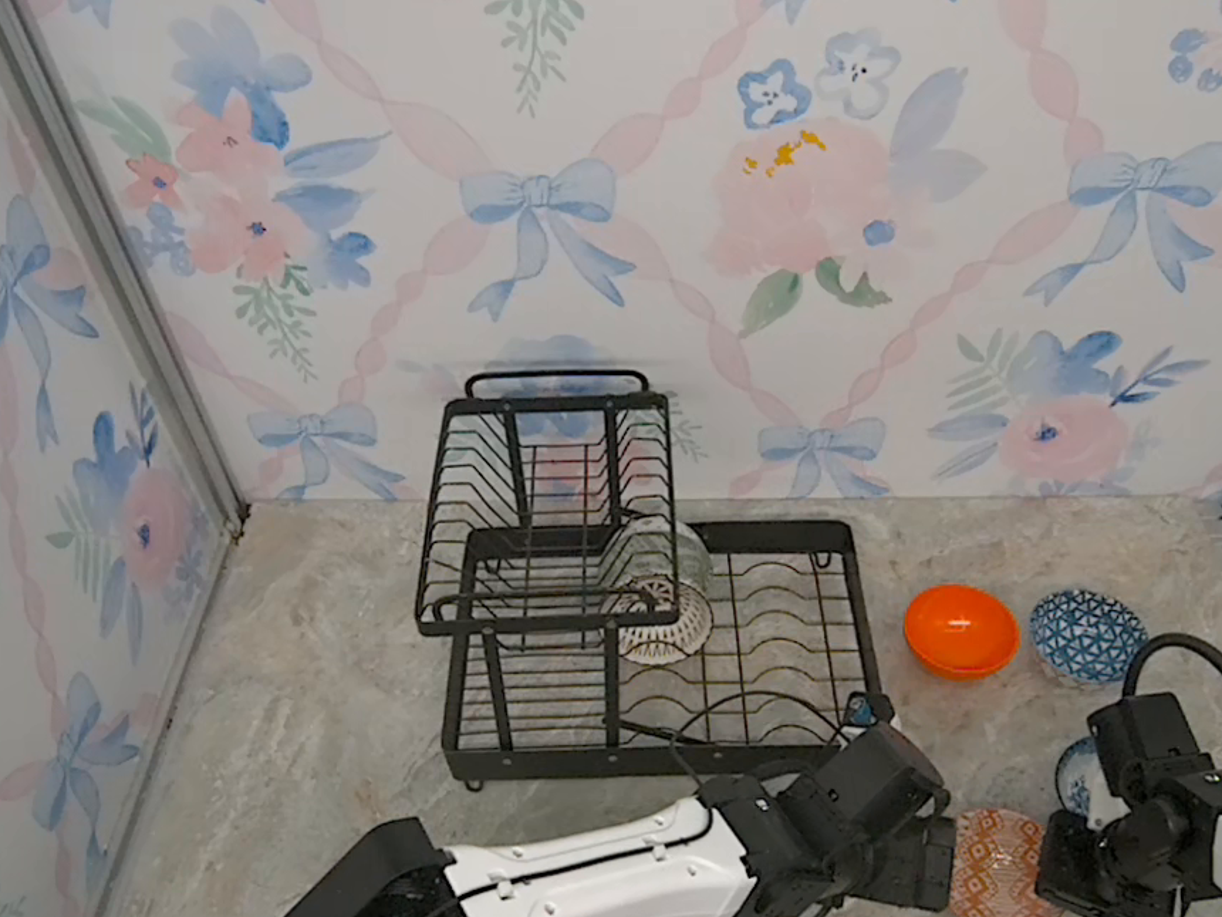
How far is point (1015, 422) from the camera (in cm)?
117.3
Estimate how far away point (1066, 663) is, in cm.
108.1
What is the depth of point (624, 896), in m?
0.531
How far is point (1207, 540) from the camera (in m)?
1.196
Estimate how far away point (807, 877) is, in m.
0.615
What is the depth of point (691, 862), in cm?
56.9
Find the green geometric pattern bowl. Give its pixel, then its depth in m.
(687, 555), 1.102 m
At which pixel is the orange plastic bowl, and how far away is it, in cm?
(958, 633), 106.8 cm
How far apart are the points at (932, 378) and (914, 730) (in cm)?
37.7
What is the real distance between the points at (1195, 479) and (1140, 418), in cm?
13.1
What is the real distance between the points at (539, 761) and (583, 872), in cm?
42.1
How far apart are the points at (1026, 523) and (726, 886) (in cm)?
78.5
